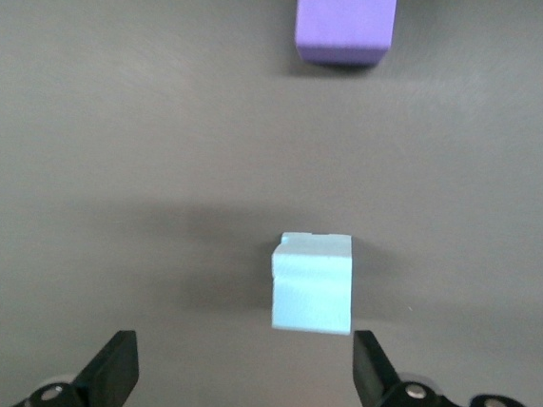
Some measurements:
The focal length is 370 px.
How far back from the lens is point (48, 173)?
0.362 m from the camera.

Let me know the depth of point (475, 14).
Looks like 0.283 m.

Give me the depth of point (329, 87).
It's about 0.308 m away.

